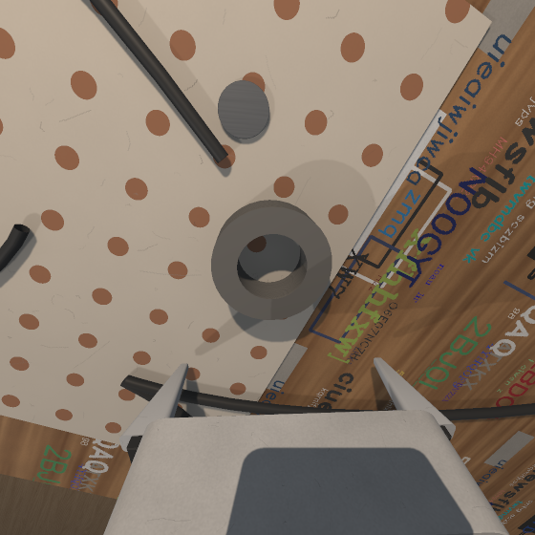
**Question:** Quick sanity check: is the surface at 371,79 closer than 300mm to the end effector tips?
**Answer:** yes

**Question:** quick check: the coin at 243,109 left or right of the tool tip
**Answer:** left

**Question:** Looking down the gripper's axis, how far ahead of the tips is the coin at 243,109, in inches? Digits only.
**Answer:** 0.3

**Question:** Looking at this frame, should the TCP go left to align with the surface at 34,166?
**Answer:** yes

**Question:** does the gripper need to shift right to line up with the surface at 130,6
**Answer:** no

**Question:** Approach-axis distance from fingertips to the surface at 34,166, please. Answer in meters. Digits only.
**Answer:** 0.006

